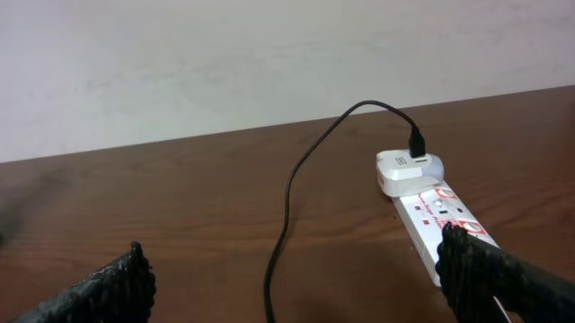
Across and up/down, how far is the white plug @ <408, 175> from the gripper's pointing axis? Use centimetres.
It's 13 centimetres right and 8 centimetres down in the gripper's frame.

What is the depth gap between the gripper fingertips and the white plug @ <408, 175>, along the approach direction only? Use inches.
Close to 8 inches.

